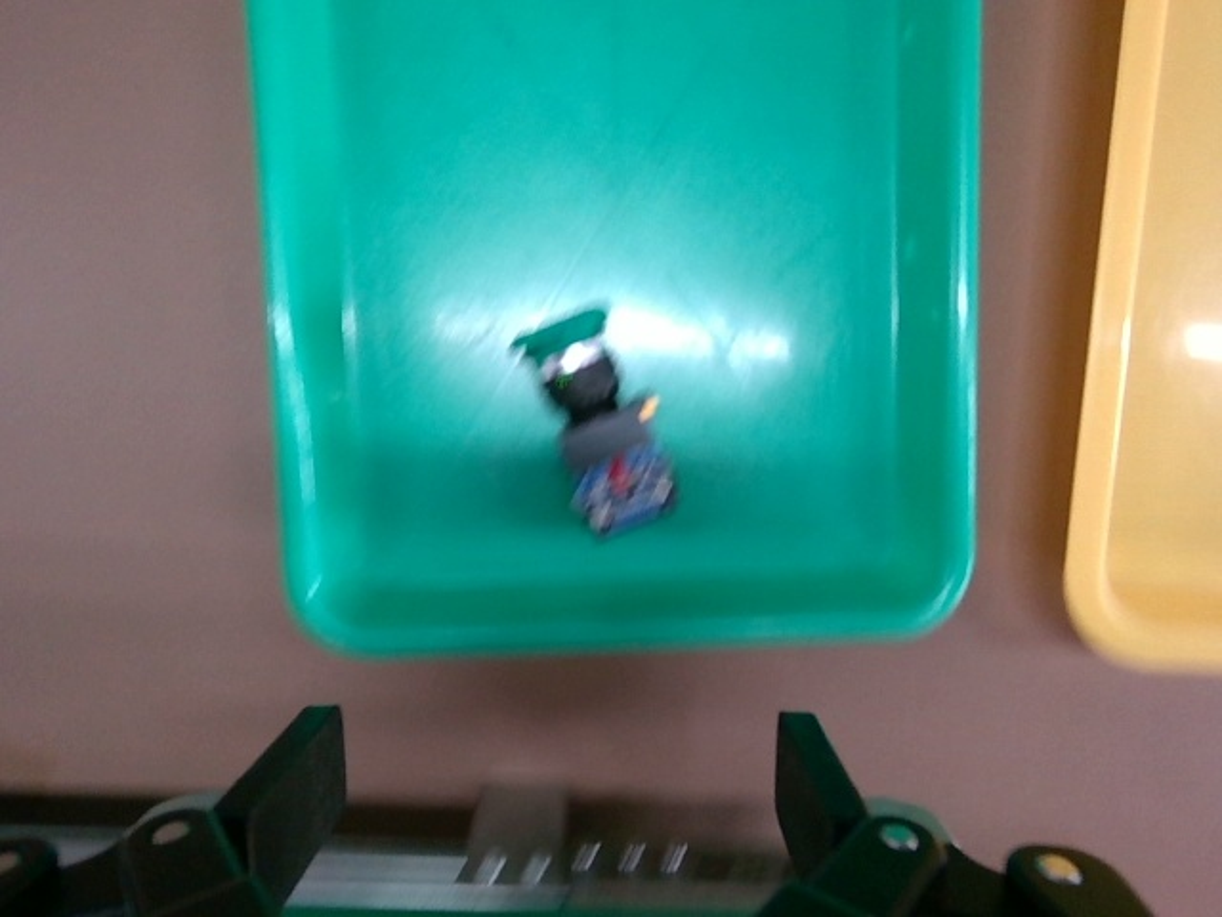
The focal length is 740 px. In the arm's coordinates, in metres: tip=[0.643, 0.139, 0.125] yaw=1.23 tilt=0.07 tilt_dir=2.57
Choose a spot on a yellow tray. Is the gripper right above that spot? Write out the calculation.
Yellow tray: pixel (1142, 564)
Where the gripper would land: (579, 606)
Offset right in the image ≈ 0.226 m
Offset up in the image ≈ 0.010 m
Image right, in the arm's axes = (cos(yaw), sin(yaw)) = (cos(1.23), sin(1.23)) = (0.334, 0.942)
Image up, in the arm's axes = (-sin(yaw), cos(yaw)) = (-0.942, 0.334)
Move = offset right * image right + offset up * image up = 0.226 * (0.334, 0.942) + 0.010 * (-0.942, 0.334) = (0.066, 0.216) m
Target = tip + move = (0.643, 0.139) + (0.066, 0.216) = (0.709, 0.355) m
Distance to move = sqrt(0.066^2 + 0.216^2) = 0.226 m
Lined up (within 0.02 m)? 0.226 >= 0.02, so no
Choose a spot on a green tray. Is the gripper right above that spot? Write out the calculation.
Green tray: pixel (739, 172)
Where the gripper would land: (579, 606)
Offset right in the image ≈ 0.062 m
Offset up in the image ≈ 0.163 m
Image right, in the arm's axes = (cos(yaw), sin(yaw)) = (cos(1.23), sin(1.23)) = (0.334, 0.942)
Image up, in the arm's axes = (-sin(yaw), cos(yaw)) = (-0.942, 0.334)
Move = offset right * image right + offset up * image up = 0.062 * (0.334, 0.942) + 0.163 * (-0.942, 0.334) = (-0.133, 0.113) m
Target = tip + move = (0.643, 0.139) + (-0.133, 0.113) = (0.510, 0.252) m
Distance to move = sqrt((-0.133)^2 + 0.113^2) = 0.175 m
Lined up (within 0.02 m)? 0.175 >= 0.02, so no
